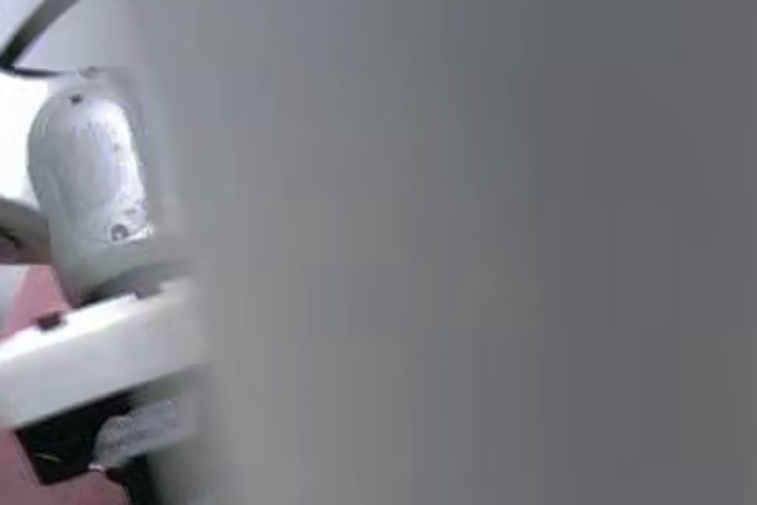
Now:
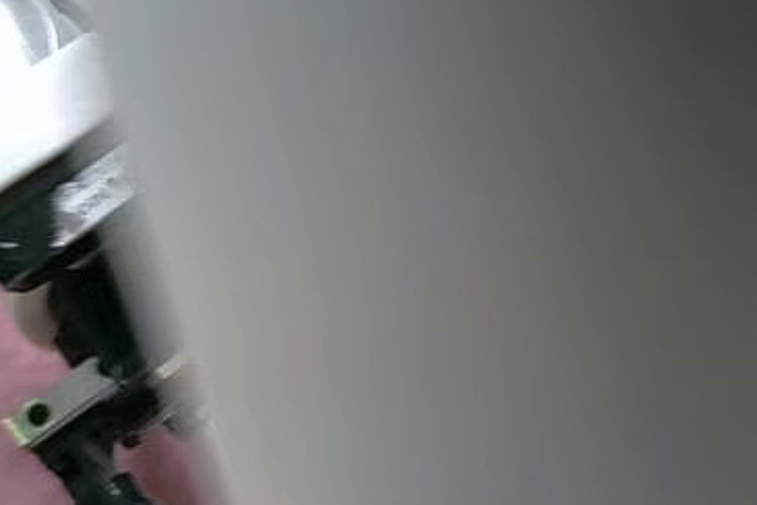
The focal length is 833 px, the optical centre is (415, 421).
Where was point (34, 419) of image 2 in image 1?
moved
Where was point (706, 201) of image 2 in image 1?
out of view
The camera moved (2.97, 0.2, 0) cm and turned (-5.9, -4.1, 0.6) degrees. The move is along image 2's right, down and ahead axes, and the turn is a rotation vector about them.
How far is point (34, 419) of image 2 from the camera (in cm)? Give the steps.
Same point in image 1: it moved, so can't triangulate
Depth ≈ 20.3 cm
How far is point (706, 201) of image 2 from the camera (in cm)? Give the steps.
Same point in image 1: out of view, so can't triangulate
Depth ≈ 4.3 cm
